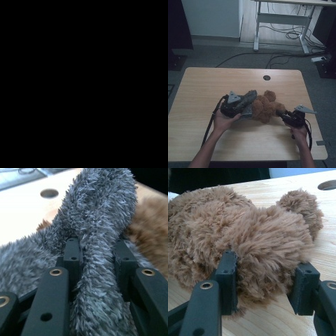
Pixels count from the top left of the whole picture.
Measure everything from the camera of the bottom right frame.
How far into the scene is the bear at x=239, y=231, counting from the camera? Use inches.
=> 3.7 inches.
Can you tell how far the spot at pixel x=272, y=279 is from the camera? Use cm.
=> 8.5 centimeters.
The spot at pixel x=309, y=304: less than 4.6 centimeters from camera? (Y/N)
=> N.
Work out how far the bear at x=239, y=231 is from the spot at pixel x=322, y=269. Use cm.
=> 13.1 centimeters.
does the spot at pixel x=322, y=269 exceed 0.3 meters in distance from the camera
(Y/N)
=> N.
